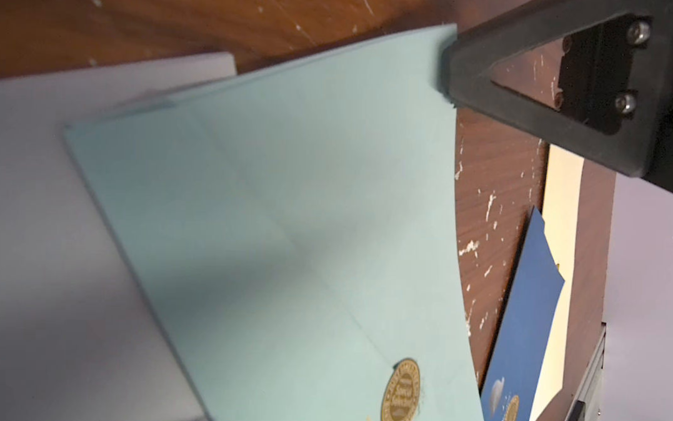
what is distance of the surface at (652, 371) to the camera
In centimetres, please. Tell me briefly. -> About 54.1 centimetres from the camera.
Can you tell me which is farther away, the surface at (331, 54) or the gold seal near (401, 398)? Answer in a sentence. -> The gold seal near (401, 398) is further.
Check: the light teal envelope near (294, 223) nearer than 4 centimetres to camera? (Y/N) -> N
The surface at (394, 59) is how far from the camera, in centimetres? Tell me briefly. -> Roughly 13.1 centimetres.
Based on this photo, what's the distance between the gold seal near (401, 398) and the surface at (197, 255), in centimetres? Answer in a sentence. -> It's about 9.9 centimetres.
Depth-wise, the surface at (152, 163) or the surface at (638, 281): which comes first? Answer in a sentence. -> The closer one is the surface at (152, 163).
